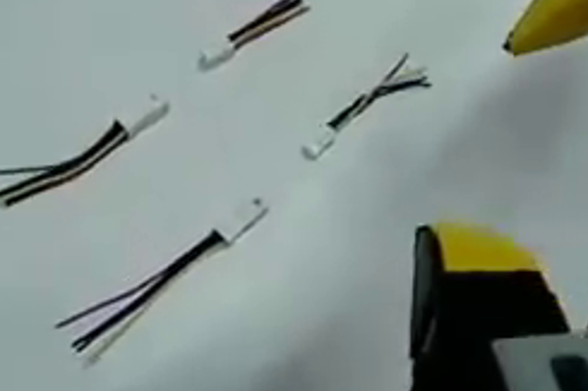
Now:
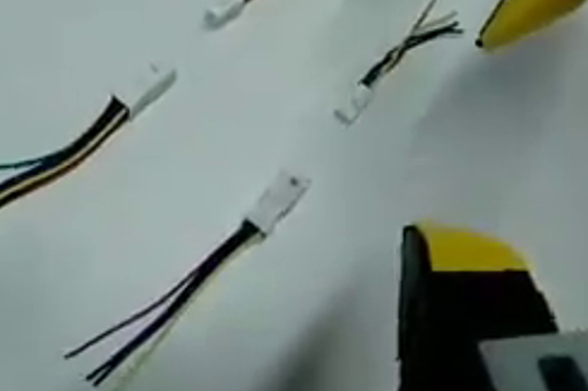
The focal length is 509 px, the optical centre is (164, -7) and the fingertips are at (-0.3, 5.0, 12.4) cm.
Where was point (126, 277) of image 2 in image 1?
[112, 266]
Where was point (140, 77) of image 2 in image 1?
[140, 104]
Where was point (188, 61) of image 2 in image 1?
[180, 96]
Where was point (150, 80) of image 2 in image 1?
[148, 107]
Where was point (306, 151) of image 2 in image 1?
[273, 180]
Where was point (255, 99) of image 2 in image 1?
[234, 132]
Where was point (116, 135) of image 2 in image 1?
[115, 152]
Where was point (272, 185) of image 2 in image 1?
[239, 204]
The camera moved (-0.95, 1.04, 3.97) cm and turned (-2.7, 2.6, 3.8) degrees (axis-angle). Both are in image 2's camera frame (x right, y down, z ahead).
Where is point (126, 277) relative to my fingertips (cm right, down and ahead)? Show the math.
In image 1: (112, 266)
Lens distortion: too large to triangulate
Estimated depth ≈ 15.1 cm
Right of the camera ≈ -1.3 cm
Down from the camera ≈ 9.5 cm
Offset = (right, down, depth) - fingertips = (-1.3, 9.5, 15.1) - (-0.3, 5.0, 12.4) = (-1.0, 4.5, 2.7) cm
Between the fingers? no
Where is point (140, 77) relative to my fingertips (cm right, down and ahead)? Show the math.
In image 1: (140, 104)
Lens distortion: small
Corrected for the turn = (140, 104) rotated by (2.7, -2.6, -3.8) degrees = (124, 81)
Disparity in x = 124 - 140 = -16 px
Pixels from centre = 124 - 164 = -40 px
Depth = (focal length · move right - pixels from centre · move ahead) / disparity = (509 · (-0.95) - (-40) · 3.97) / (-16) = (-483.55 - (-158.8)) / (-16) = -324.75 / (-16) = 20.3 cm
Right of the camera = (x - centre x) · depth / focal length = (140 - 164) · 20.3 / 509 = -1.0 cm
Down from the camera = (y - centre y) · depth / focal length = (77 - (-7)) · 20.3 / 509 = 3.4 cm
Offset = (right, down, depth) - fingertips = (-1.0, 3.4, 20.3) - (-0.3, 5.0, 12.4) = (-0.7, -1.6, 7.9) cm
Between the fingers? no
